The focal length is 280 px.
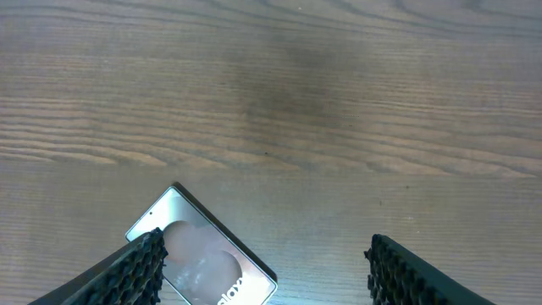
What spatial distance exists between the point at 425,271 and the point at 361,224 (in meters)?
0.262

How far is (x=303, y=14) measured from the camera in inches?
14.81

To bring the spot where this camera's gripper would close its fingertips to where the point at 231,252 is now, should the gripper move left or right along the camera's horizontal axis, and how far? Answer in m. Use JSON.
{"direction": "left", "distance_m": 0.044}

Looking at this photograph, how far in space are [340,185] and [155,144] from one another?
0.226 m

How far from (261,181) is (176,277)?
0.454ft

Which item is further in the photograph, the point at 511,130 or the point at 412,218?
the point at 511,130

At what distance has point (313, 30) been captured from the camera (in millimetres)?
371

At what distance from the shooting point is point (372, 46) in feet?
1.208

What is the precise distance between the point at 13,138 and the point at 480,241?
0.566 m

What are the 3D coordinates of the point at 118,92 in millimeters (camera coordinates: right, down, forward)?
(-195, -76, 345)

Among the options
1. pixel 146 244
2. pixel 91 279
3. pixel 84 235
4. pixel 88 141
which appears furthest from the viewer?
pixel 88 141

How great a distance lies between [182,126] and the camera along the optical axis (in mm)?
337

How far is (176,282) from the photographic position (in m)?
0.296

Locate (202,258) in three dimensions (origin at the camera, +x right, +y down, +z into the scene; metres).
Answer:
(-0.076, 0.115, 0.297)

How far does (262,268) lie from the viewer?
304 millimetres

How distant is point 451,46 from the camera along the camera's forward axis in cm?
37.1

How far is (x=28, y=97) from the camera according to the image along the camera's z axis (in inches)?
13.42

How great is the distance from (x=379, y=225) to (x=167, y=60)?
13.12 inches

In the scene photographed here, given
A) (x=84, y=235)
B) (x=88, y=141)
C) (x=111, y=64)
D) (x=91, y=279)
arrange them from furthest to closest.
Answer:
(x=111, y=64)
(x=88, y=141)
(x=84, y=235)
(x=91, y=279)

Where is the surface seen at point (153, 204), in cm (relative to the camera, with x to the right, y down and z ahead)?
(-13.7, 5.9, 31.4)

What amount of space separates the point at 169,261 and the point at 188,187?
82 millimetres

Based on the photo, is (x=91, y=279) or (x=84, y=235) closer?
(x=91, y=279)

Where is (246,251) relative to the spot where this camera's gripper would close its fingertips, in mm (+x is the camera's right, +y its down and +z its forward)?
(-29, 76, 212)

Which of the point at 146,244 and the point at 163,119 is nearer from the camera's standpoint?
the point at 146,244

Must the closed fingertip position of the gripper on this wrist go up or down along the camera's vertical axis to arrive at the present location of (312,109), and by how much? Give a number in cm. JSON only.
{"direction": "up", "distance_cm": 8.8}

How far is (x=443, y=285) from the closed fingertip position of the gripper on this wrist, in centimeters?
5.2

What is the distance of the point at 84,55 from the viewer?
1.167 feet
